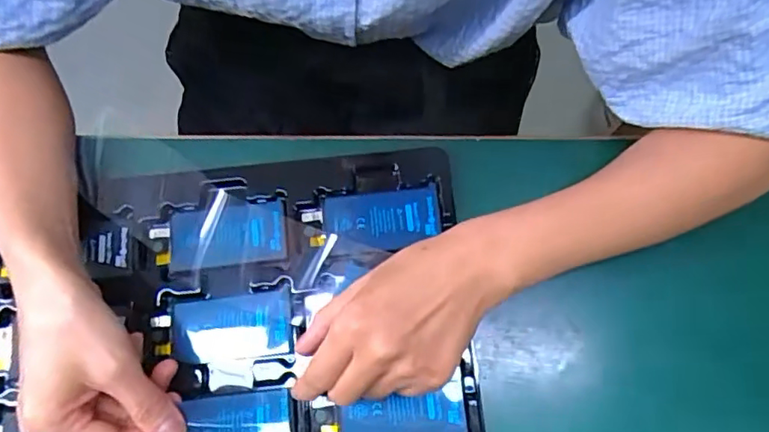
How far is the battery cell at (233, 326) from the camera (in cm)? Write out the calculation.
Edges: (172, 334), (291, 320)
True size: about 8.1 cm
Size in the image = sqrt((291 - 172)^2 + (334 - 320)^2) = 120 px
Focal length: about 560 px
Depth = focal length * true size / size in the image = 560 * 8.1 / 120 = 37.8 cm
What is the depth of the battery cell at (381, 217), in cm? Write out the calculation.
Edges: (322, 228), (440, 212)
True size: about 8.3 cm
Size in the image = sqrt((440 - 322)^2 + (228 - 212)^2) = 119 px
Depth = focal length * true size / size in the image = 560 * 8.3 / 119 = 39.1 cm
